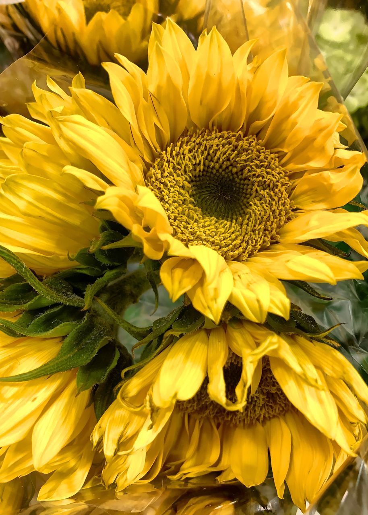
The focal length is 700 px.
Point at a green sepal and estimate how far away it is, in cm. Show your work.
Position in the image: (110, 384)
Endpoints: (96, 417), (127, 351)
Apparent size = √((127 - 96)² + (417 - 351)²) = 73 px
Real size ≈ 3.1 cm
Distance = focal length · real size / apparent size = 700 · 3.1 / 73 = 29.7 cm
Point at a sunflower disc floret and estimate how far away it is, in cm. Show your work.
Position in the image: (222, 191)
Endpoints: (158, 156), (282, 225)
Apparent size = √((282 - 158)² + (225 - 156)²) = 142 px
Real size ≈ 6.1 cm
Distance = focal length · real size / apparent size = 700 · 6.1 / 142 = 30.1 cm
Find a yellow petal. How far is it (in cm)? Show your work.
Position in the image: (307, 264)
Endpoints: (250, 258), (363, 270)
Apparent size = √((363 - 250)² + (270 - 258)²) = 114 px
Real size ≈ 4.2 cm
Distance = focal length · real size / apparent size = 700 · 4.2 / 114 = 25.8 cm
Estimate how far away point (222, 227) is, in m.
0.294
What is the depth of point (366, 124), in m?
0.347
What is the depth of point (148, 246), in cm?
25.5
